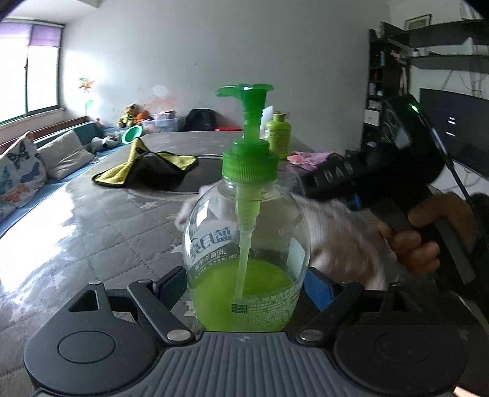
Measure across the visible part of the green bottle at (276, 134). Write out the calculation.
True span ≈ 6.5 cm
Endpoints: (265, 134), (290, 136)
Span in the image = √((290 - 265)² + (136 - 134)²) = 25 px
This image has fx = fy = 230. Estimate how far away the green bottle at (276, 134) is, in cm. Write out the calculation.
Depth = focal length · true span / span in the image = 230 · 6.5 / 25 = 59.8 cm
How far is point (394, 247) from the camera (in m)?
0.167
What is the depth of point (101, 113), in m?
2.288
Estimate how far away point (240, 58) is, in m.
2.149
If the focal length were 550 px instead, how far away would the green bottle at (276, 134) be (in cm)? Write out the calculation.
Depth = focal length · true span / span in the image = 550 · 6.5 / 25 = 143.0 cm
